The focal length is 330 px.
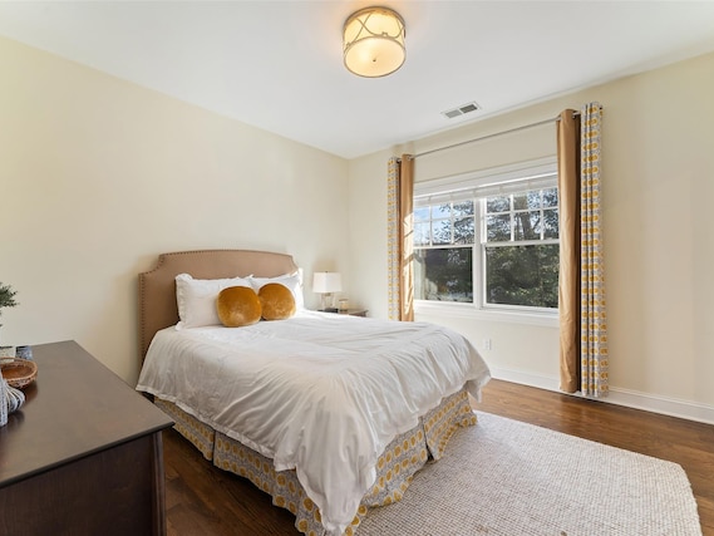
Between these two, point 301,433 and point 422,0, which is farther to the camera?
point 422,0

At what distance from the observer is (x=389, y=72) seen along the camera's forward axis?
7.20 feet

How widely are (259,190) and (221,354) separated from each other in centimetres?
215

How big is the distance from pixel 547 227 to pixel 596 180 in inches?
23.5

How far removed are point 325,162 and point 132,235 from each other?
8.14 feet

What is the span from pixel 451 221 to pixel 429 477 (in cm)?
279

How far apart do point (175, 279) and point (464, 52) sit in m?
2.86

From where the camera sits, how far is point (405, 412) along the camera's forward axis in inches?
65.9

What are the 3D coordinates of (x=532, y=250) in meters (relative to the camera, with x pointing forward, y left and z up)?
(3.32, -1.78, 0.18)

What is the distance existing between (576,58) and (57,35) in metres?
3.61

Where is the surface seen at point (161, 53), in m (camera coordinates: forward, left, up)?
(2.35, 1.39, 1.52)

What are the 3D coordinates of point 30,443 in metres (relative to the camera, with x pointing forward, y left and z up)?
(0.86, 0.84, -0.45)

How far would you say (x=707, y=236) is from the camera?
7.97ft

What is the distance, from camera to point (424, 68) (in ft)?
8.32

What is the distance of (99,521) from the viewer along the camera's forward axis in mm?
871

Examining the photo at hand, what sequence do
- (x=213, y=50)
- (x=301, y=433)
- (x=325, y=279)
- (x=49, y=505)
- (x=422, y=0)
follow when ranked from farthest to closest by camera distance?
(x=325, y=279) → (x=213, y=50) → (x=422, y=0) → (x=301, y=433) → (x=49, y=505)

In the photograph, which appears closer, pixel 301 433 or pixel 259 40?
pixel 301 433

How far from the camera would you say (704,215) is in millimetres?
2435

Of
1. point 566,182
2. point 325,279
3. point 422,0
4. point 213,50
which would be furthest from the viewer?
point 325,279

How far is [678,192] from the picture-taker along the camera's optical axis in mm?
2527

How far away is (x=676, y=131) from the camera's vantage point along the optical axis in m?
2.53

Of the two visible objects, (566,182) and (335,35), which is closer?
(335,35)

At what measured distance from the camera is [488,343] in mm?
3522
